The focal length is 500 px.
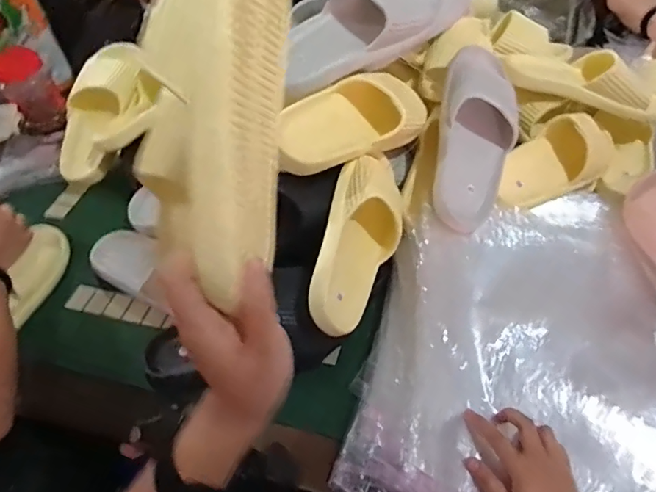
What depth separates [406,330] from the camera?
22.49 inches

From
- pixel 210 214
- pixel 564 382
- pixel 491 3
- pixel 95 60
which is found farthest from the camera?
pixel 491 3

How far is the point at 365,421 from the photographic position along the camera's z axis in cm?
54.7

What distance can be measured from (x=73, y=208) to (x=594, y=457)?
81.7 centimetres

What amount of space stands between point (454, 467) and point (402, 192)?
1.152 feet

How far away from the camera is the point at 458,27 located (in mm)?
786

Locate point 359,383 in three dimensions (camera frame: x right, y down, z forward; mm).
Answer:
(36, 155, 563)

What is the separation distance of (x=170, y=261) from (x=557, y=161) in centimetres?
59.0

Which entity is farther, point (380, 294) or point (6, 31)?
point (6, 31)

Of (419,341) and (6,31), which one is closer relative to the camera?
(419,341)

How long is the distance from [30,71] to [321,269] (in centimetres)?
71.2

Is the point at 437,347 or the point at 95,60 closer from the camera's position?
the point at 437,347

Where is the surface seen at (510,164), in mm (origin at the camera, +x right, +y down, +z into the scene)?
(251, -112, 676)

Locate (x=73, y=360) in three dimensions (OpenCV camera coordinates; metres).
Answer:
(-0.340, 0.154, 0.692)

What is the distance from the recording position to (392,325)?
1.931 feet

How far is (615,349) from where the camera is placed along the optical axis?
20.74 inches

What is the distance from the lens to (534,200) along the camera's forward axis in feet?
2.228

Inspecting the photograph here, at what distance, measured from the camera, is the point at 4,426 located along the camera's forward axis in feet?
1.793

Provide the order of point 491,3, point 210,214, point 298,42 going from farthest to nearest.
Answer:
point 491,3 → point 298,42 → point 210,214

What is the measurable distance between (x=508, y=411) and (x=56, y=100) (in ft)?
3.065

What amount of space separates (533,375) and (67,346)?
1.945 feet

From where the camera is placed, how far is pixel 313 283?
0.547m

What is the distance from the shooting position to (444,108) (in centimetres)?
63.6
